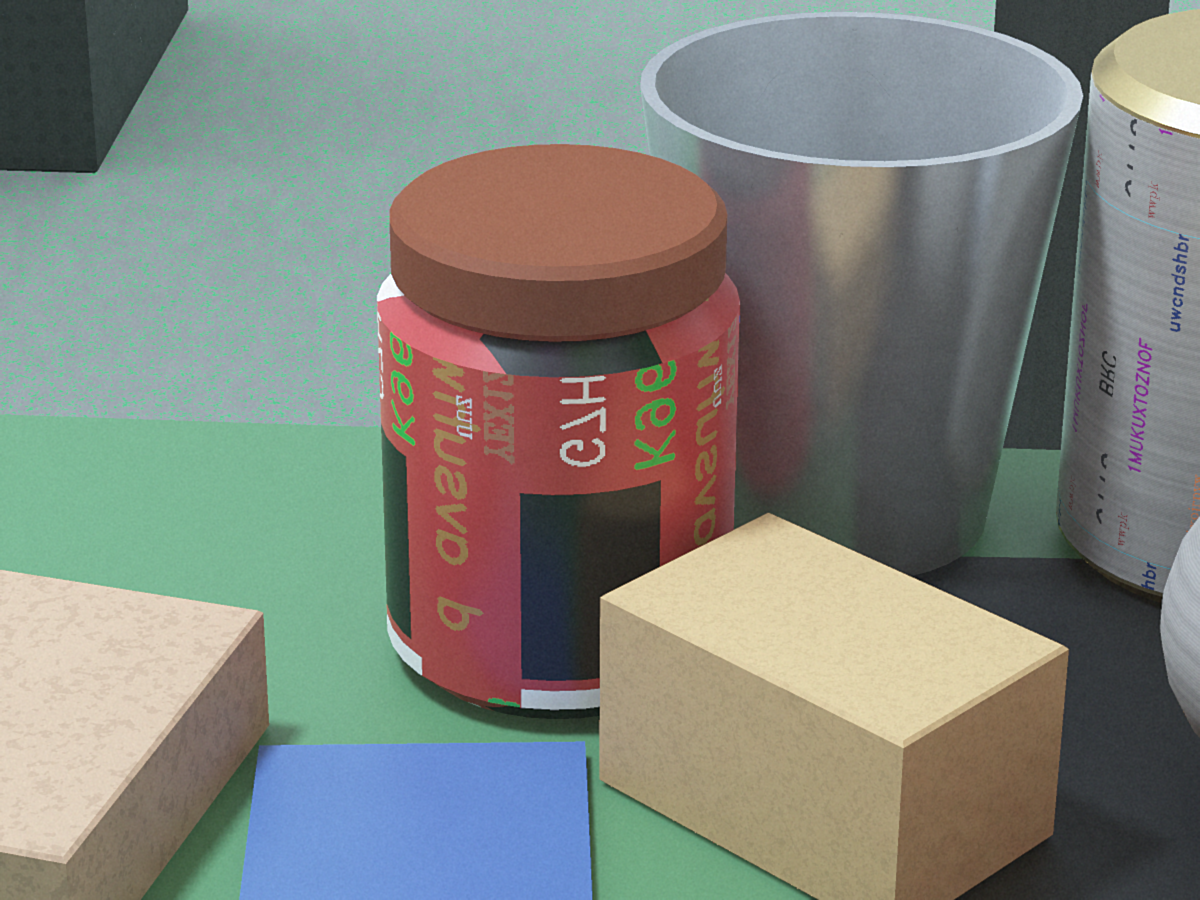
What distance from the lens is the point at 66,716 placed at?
21.84 inches

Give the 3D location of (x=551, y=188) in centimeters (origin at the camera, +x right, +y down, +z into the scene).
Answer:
(-0.9, -5.0, 59.2)

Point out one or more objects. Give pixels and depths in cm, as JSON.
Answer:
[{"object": "box", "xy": [830, 716], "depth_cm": 53.1}]

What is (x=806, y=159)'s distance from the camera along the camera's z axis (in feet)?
1.964

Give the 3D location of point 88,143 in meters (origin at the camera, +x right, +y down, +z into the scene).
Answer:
(-0.477, -0.286, 2.880)

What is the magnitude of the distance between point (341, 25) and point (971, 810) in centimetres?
279.5

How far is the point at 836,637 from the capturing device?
0.552 m

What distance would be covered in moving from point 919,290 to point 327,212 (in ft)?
7.326

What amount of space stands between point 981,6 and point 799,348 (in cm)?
277.5

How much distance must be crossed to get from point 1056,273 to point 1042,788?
153.2 cm

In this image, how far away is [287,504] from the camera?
2.243 ft

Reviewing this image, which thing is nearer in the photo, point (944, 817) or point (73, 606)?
point (944, 817)

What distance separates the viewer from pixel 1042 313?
2.078m

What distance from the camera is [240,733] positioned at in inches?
23.09

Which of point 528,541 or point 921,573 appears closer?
point 528,541

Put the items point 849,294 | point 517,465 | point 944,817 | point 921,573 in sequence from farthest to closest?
point 921,573, point 849,294, point 517,465, point 944,817

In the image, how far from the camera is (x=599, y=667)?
594 mm

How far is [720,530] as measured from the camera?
60.2 cm
